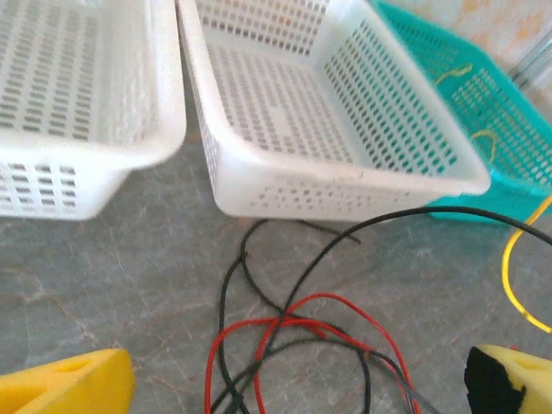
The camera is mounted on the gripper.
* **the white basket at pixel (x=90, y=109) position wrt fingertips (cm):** left by 17.3, up by 2.7 and forward by 24.8
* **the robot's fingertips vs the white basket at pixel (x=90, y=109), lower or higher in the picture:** lower
